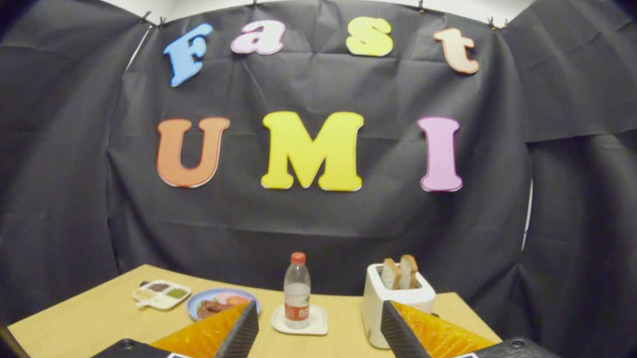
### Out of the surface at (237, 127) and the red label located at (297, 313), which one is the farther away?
The surface at (237, 127)

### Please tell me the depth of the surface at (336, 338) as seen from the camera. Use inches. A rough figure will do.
About 18 inches

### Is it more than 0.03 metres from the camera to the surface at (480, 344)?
Yes

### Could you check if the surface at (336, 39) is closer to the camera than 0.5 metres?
No

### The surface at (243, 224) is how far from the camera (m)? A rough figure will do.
About 0.87 metres

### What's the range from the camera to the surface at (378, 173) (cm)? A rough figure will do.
About 85 centimetres

